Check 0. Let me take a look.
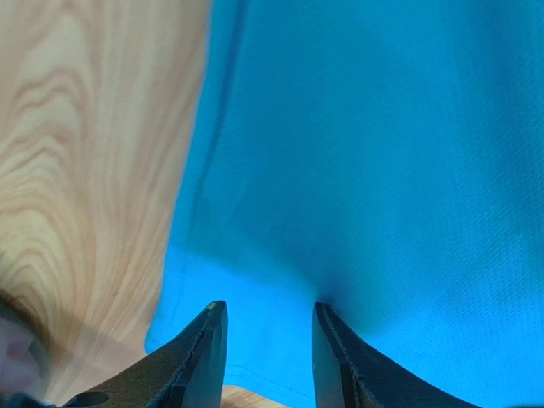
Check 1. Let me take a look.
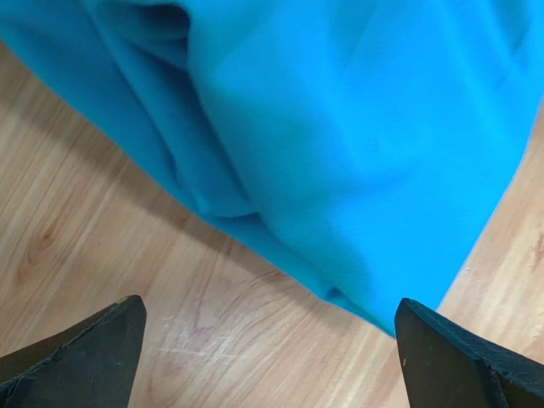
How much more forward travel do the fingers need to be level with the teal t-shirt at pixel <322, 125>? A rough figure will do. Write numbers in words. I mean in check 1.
three centimetres
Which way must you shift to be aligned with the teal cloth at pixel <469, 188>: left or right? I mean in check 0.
right
